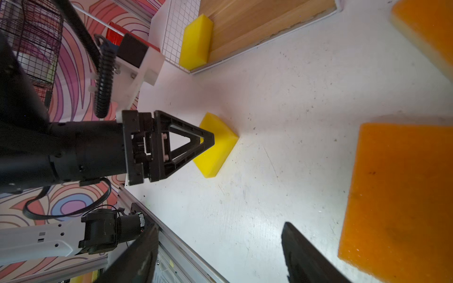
Were the wrist camera rolled upside down about its lens axis, would the bright yellow sponge at [218, 151] show up to the left or right of the orange sponge at [397, 196]? Right.
Subtracting the camera distance of the bright yellow sponge at [218, 151] from that of the orange sponge at [397, 196], is the result positive or negative? Negative.
Suppose the orange sponge at [397, 196] stays put and the bright yellow sponge at [218, 151] gets nudged toward it. Seen from the camera, does the bright yellow sponge at [218, 151] slide right or left? Right.
If the two objects were slid sideways until they lined up along the camera's line of sight, which would be blocked from view, the bright yellow sponge at [218, 151] or the orange sponge at [397, 196]? The bright yellow sponge.
